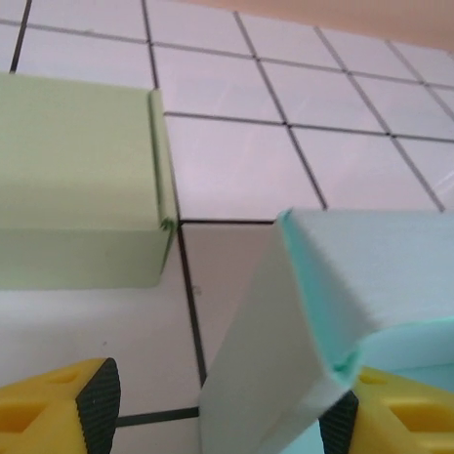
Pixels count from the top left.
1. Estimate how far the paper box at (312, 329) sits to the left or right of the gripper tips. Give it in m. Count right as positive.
0.017
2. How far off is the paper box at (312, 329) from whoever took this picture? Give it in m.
0.071
